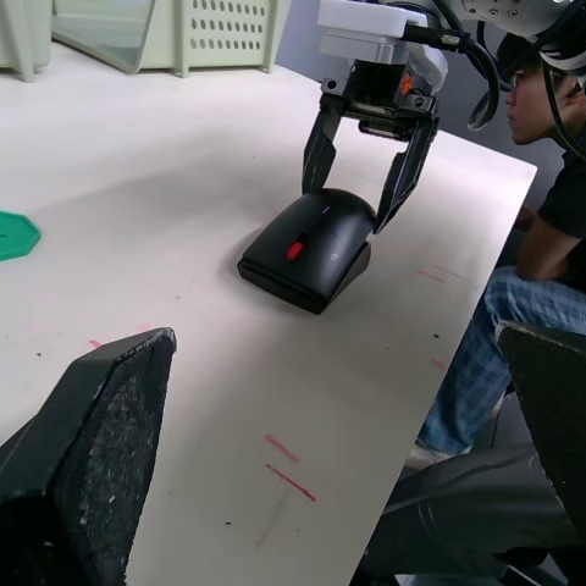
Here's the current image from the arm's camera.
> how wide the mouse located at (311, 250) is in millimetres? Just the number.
61
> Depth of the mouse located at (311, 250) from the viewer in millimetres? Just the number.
271
